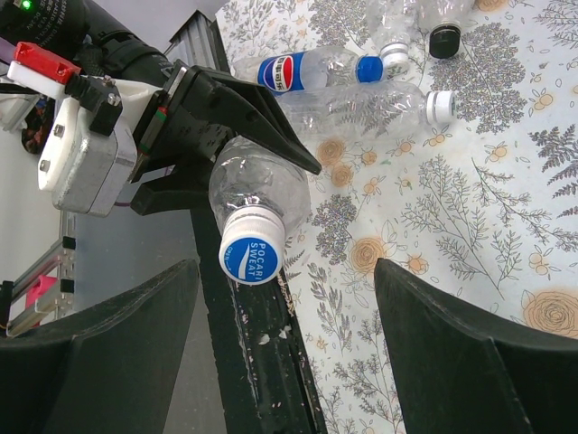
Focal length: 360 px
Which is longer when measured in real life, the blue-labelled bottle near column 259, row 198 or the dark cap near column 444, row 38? blue-labelled bottle
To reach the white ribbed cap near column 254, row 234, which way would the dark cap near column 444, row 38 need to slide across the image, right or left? left
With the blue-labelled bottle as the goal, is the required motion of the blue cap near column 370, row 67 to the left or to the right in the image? left
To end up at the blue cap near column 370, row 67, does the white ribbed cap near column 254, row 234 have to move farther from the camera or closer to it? farther
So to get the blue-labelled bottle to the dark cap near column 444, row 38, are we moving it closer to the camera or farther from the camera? farther
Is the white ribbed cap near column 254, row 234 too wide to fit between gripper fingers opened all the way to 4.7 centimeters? No
